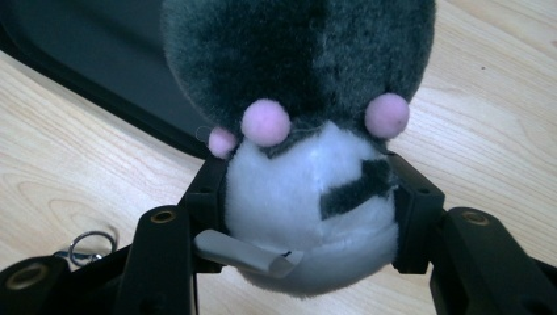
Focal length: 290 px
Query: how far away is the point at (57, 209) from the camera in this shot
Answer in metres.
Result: 0.225 metres
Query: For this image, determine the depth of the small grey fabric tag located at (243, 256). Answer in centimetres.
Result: 6.7 centimetres
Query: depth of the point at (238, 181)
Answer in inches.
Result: 3.1 inches
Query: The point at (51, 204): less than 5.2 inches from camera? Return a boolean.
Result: false
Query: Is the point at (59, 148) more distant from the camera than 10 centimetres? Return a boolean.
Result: true
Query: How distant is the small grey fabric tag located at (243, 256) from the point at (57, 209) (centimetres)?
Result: 23.0 centimetres
